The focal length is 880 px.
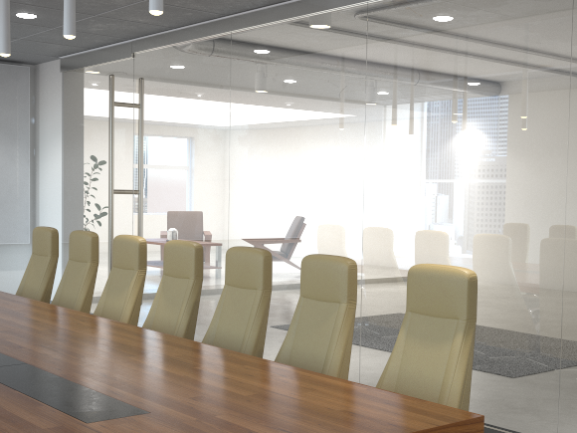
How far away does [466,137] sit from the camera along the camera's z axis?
6490 millimetres

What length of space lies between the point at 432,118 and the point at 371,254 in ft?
4.14

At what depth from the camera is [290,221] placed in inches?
321

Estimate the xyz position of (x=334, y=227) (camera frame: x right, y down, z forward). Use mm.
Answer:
(404, 96, 7669)

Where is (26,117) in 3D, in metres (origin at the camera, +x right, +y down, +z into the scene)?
(-3.64, -1.37, 12.62)

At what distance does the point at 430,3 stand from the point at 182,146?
374 centimetres

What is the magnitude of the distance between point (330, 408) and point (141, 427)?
76 centimetres

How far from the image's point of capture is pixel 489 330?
6.31 meters

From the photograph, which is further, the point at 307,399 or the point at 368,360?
the point at 368,360

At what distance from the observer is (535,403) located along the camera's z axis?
599 centimetres

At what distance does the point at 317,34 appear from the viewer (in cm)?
785

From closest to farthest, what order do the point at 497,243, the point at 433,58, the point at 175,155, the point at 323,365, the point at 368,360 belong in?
1. the point at 323,365
2. the point at 497,243
3. the point at 433,58
4. the point at 368,360
5. the point at 175,155

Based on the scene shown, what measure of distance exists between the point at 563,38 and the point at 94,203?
7.07 metres

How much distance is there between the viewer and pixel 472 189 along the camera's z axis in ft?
21.1

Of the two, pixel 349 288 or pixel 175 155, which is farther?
pixel 175 155

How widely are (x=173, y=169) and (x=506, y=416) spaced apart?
4981mm

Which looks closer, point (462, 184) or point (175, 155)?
point (462, 184)

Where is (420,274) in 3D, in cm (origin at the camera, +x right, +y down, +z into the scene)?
(68, 30, 452)

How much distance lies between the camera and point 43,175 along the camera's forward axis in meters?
12.7

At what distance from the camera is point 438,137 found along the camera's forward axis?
671cm

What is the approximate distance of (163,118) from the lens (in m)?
9.97

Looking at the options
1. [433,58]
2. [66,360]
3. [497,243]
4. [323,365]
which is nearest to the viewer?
[66,360]

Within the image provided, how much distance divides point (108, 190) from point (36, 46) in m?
2.13
